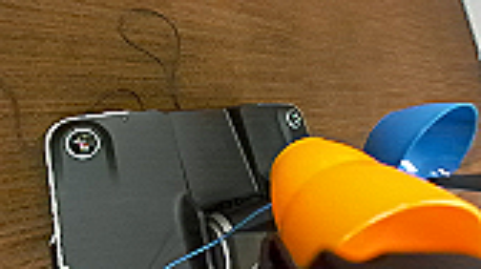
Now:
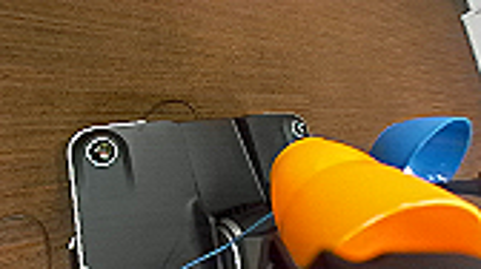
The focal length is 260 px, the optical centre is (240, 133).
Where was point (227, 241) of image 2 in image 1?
[216, 237]
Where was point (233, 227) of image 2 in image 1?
[222, 221]
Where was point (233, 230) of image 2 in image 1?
[222, 224]
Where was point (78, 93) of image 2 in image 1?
[62, 81]
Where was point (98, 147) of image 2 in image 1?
[78, 138]
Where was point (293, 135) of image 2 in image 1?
[287, 124]
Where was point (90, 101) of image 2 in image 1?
[74, 90]
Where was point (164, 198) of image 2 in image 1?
[150, 193]
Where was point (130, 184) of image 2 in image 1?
[113, 178]
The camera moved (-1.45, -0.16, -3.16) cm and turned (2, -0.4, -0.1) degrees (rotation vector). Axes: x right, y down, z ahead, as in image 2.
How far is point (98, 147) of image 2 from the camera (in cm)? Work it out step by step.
In image 1: (78, 138)
Lens distortion: small
Without the rotation = (78, 138) rotated by (-2, 0.4, 0.1) degrees = (80, 147)
Disparity in x = 80 - 98 = -18 px
Pixels from centre = 80 - 240 = -160 px
Depth = (focal length · move right - pixels from centre · move ahead) / disparity = (260 · (-1.45) - (-160) · (-3.16)) / (-18) = (-377 - 505.6) / (-18) = -882.6 / (-18) = 49.0 cm
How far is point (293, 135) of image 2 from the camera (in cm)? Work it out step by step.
In image 1: (287, 124)
Lens distortion: small
Without the rotation = (287, 124) rotated by (-2, 0.4, 0.1) degrees = (289, 133)
Disparity in x = 289 - 293 = -4 px, too small to triangulate
Depth by eye ≈ 77.9 cm
